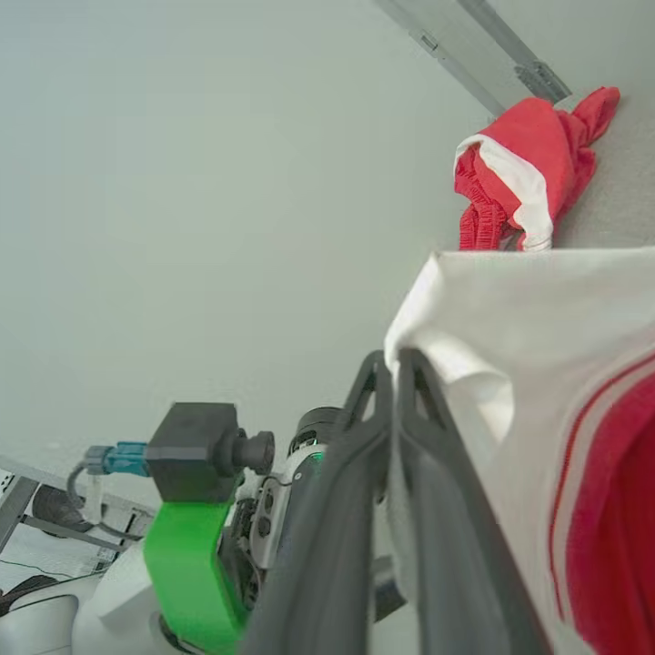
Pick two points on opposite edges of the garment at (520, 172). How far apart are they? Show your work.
Physical size ~ 14.2 cm
Edge pixels: (455, 178), (595, 166)
Size in the image = sqrt((595 - 455)**2 + (178 - 166)**2) = 141 px
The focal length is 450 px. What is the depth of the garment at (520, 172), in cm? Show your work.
Depth = focal length * physical size / size in the image = 450 * 14.2 / 141 = 45.3 cm
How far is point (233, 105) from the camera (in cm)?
57.5
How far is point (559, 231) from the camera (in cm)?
38.1
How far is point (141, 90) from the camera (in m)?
0.538
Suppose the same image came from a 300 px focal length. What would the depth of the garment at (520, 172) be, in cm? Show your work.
Depth = focal length * physical size / size in the image = 300 * 14.2 / 141 = 30.2 cm
